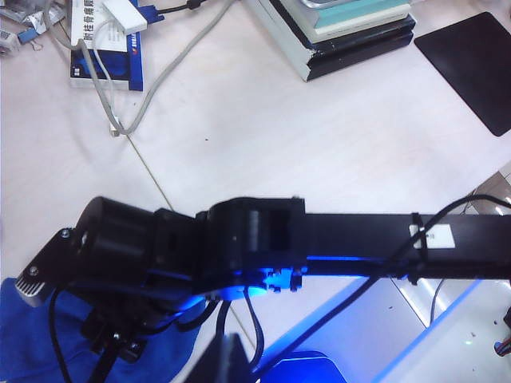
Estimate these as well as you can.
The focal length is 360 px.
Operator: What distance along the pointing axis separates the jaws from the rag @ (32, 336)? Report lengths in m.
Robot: That'd be 0.189 m.
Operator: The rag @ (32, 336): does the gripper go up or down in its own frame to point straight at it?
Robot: Move down.
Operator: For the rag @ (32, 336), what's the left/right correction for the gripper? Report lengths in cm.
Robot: Probably 23.0 cm left.
